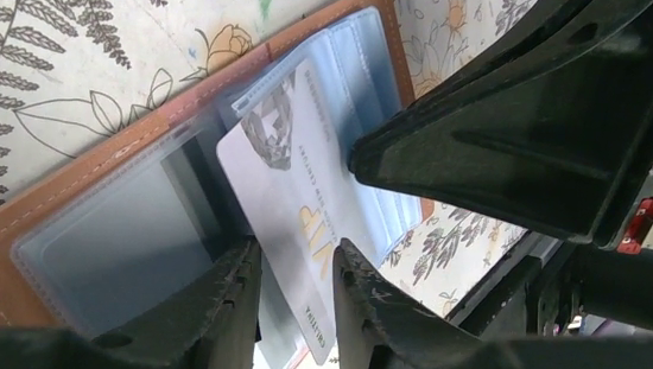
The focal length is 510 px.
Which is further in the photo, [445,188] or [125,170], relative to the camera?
[445,188]

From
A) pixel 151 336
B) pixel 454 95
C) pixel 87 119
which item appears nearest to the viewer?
pixel 151 336

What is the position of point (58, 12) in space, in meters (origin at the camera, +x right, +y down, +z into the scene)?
(-0.059, -0.038, 0.109)

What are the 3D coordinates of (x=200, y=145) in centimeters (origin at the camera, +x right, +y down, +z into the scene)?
(-3.5, -1.1, 14.0)

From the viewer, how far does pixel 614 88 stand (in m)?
0.156

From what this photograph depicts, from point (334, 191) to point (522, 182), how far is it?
0.063m

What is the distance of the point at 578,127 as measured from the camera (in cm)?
16.3

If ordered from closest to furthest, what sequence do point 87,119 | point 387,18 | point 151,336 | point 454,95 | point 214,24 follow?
point 151,336 < point 87,119 < point 214,24 < point 454,95 < point 387,18

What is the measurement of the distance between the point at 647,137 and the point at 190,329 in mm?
141

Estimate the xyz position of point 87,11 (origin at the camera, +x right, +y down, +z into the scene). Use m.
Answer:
(-0.055, -0.040, 0.113)

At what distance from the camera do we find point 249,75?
0.152 meters

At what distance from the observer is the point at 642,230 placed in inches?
6.39

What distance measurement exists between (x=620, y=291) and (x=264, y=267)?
0.341 meters

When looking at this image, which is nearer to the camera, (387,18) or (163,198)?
(163,198)

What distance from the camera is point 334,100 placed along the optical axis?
0.564ft

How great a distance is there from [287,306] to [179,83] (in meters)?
0.080

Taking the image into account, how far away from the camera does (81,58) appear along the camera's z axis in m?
0.114

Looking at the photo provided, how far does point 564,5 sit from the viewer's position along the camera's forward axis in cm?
16.3

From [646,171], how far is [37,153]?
0.164 metres

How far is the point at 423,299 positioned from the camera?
254 millimetres

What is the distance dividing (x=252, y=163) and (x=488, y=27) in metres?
0.182

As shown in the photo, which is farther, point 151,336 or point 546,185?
point 546,185

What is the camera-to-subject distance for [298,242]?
16.6 centimetres
